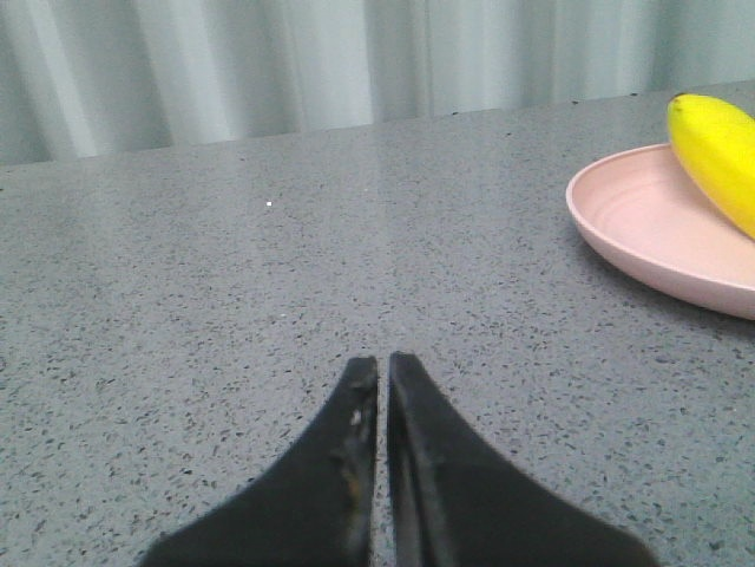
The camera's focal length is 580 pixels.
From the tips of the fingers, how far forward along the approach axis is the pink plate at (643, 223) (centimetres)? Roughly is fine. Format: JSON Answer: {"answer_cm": 21}
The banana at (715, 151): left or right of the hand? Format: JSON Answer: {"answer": "right"}
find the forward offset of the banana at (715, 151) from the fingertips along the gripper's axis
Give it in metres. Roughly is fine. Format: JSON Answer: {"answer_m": 0.20}
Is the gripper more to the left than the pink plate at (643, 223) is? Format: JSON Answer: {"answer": true}
